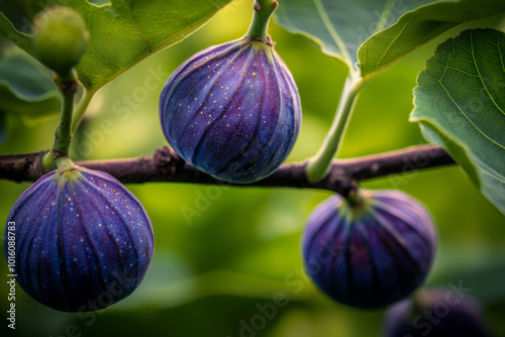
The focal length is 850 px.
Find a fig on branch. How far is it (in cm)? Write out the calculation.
Location: (232, 110)
Opposite edges: (217, 178), (249, 37)
Apparent size = sqrt((249 - 217)^2 + (178 - 37)^2) = 145 px
True size: about 5.4 cm
Distance from the camera = focal length * true size / apparent size = 850 * 5.4 / 145 = 31.7 cm
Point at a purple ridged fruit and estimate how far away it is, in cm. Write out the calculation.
Location: (79, 240)
Opposite edges: (15, 204), (142, 276)
Apparent size = sqrt((142 - 15)^2 + (276 - 204)^2) = 146 px
True size: about 5.2 cm
Distance from the camera = focal length * true size / apparent size = 850 * 5.2 / 146 = 30.3 cm
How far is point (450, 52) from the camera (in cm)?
35.7
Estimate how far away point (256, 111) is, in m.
0.313
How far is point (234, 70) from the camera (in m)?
0.317
